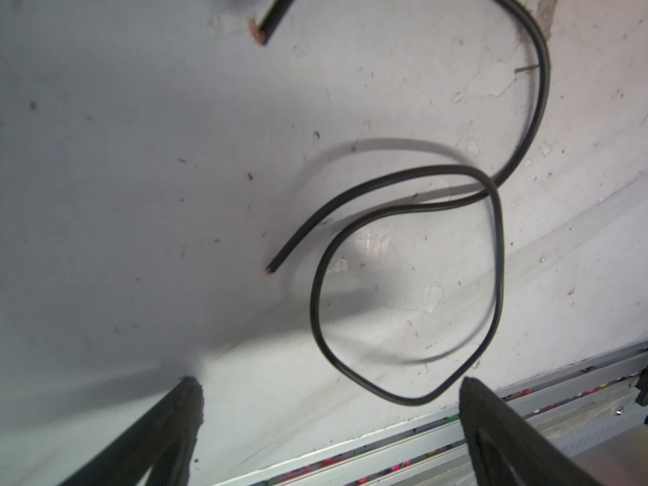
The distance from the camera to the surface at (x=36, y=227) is 7.4 cm.
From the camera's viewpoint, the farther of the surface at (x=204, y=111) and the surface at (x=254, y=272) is the surface at (x=254, y=272).
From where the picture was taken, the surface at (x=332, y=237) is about 10.0 cm away.
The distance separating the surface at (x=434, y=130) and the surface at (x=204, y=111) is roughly 7.5 cm.
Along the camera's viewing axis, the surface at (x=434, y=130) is 9.6 cm out.
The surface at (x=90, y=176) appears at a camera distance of 7.4 cm.
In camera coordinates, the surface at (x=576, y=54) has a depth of 10.2 cm.
